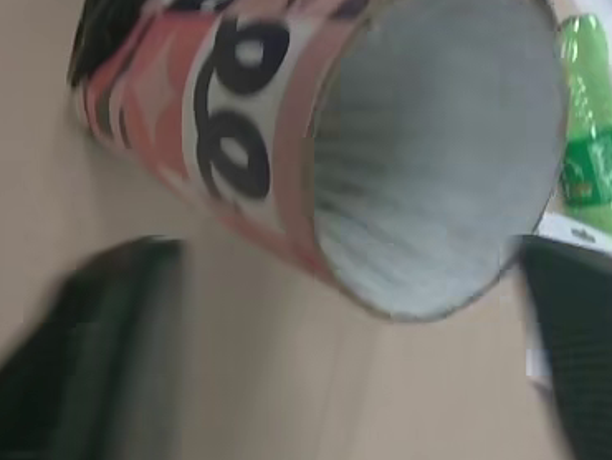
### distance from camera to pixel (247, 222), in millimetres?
122 mm

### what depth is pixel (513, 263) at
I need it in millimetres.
125 mm

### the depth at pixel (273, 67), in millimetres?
110 mm

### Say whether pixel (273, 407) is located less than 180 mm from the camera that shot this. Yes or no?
no

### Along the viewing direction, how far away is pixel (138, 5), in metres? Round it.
0.18 m

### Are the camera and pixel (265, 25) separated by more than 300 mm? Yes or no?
no

